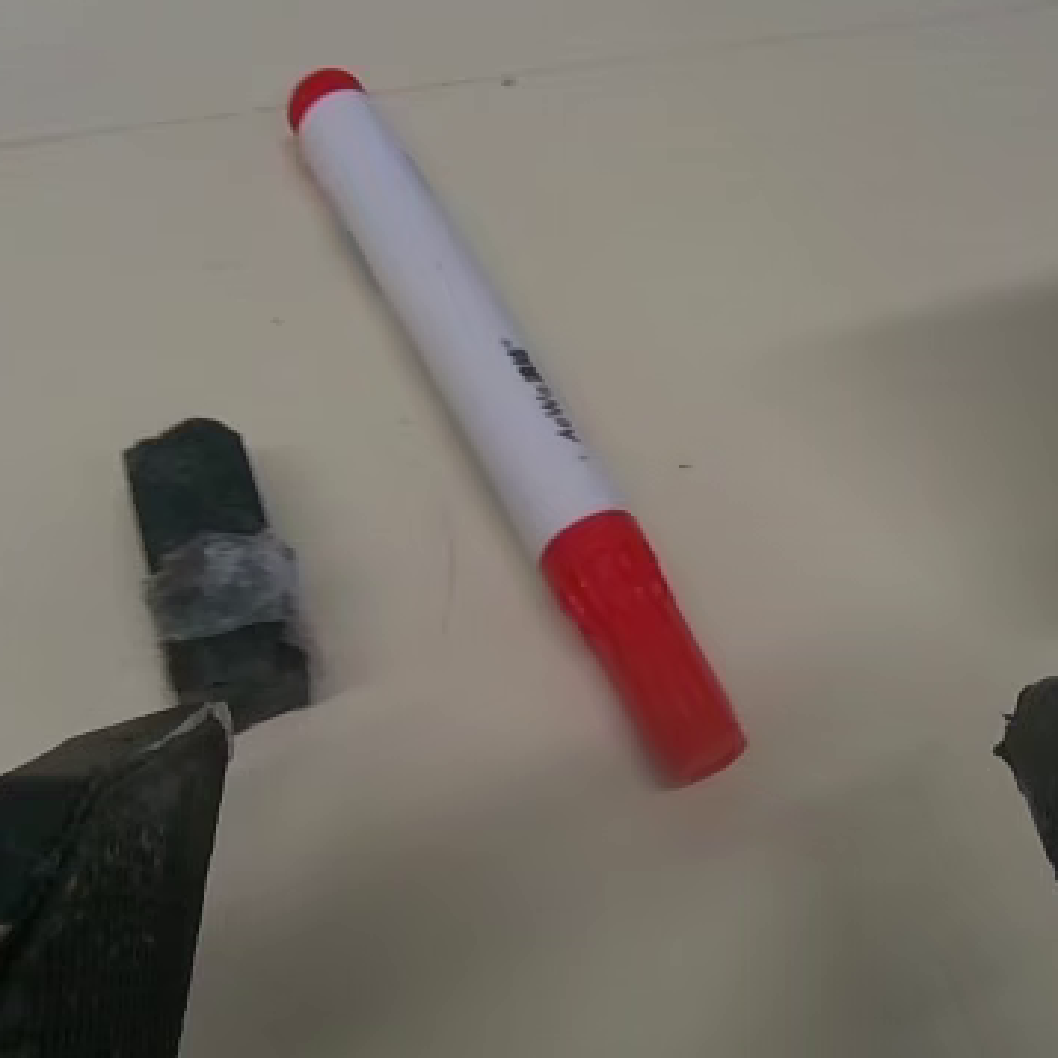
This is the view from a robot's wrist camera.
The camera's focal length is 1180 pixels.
the red marker at column 573, row 523 real width (metres) ... 0.014
the red marker at column 573, row 523 depth (metres) ... 0.152
